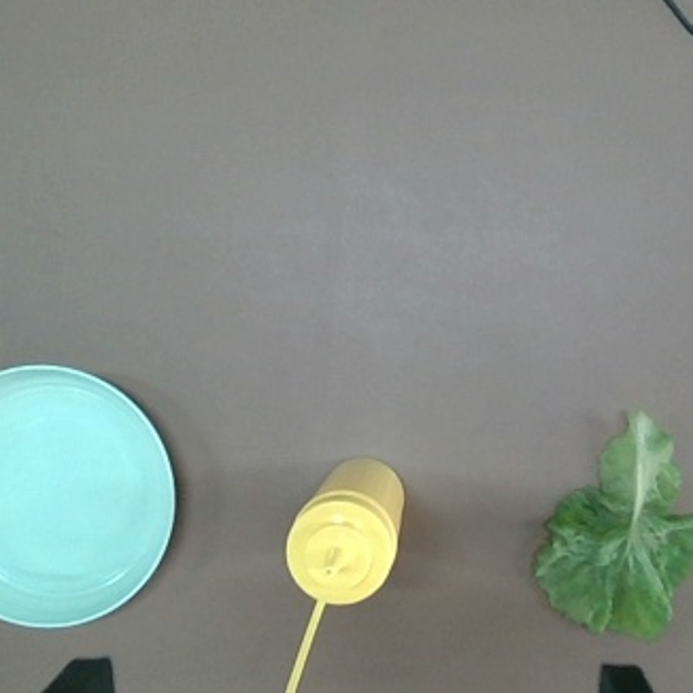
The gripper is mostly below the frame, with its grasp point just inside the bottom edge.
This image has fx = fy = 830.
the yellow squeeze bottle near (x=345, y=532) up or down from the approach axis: down
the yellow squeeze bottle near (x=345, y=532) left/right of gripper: left
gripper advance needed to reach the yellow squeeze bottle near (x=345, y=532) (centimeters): 29
